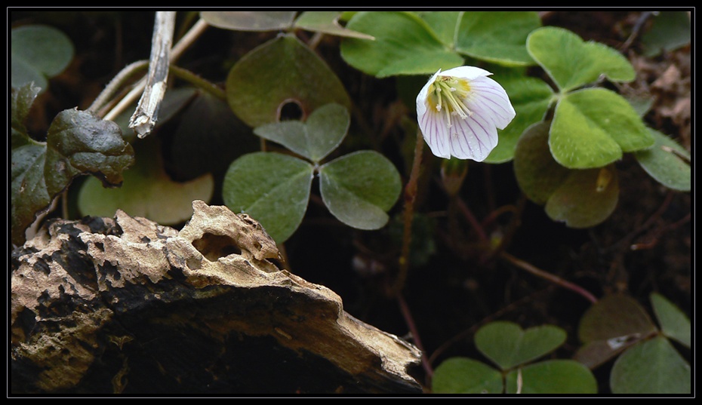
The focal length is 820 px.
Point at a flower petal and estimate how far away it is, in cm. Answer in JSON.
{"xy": [435, 132], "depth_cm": 15.2}
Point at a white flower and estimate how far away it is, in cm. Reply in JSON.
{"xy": [463, 113], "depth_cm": 15.5}
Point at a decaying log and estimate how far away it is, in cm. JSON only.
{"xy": [185, 316], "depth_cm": 13.7}
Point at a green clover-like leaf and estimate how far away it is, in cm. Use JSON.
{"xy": [147, 191], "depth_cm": 18.2}
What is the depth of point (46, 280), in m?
0.139
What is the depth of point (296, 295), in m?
0.133
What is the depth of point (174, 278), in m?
0.132
